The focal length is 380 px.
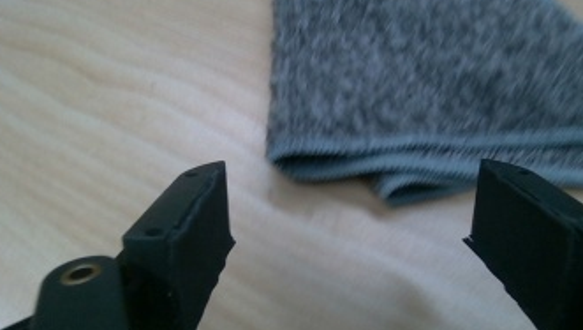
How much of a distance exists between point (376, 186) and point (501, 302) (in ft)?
0.18

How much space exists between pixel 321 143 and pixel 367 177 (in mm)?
24

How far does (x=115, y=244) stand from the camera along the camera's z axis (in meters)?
0.13

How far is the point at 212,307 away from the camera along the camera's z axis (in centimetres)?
12.2

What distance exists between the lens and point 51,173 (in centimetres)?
14.8

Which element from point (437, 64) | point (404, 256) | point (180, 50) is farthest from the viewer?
point (180, 50)

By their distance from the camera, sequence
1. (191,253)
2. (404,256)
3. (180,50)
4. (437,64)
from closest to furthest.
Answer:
(191,253) → (404,256) → (437,64) → (180,50)

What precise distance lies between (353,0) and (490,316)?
14.7 centimetres

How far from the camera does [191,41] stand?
7.26 inches

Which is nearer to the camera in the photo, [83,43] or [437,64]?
[437,64]

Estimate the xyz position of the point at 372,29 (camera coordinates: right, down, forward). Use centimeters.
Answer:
(3.7, -6.2, 17.2)

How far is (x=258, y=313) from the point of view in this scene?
121mm

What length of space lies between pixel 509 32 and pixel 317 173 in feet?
0.39

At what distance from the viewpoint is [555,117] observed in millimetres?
144

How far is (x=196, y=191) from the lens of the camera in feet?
0.26

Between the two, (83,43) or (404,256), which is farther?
(83,43)

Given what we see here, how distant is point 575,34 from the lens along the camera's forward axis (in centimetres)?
16.8

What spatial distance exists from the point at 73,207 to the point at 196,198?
86 millimetres

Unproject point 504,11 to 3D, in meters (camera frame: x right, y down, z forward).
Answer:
(0.106, -0.076, 0.180)

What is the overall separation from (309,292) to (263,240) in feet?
0.08

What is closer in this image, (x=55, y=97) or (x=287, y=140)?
(x=287, y=140)

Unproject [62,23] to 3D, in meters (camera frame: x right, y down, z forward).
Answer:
(-0.111, -0.069, 0.192)

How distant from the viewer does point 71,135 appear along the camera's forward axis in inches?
6.19
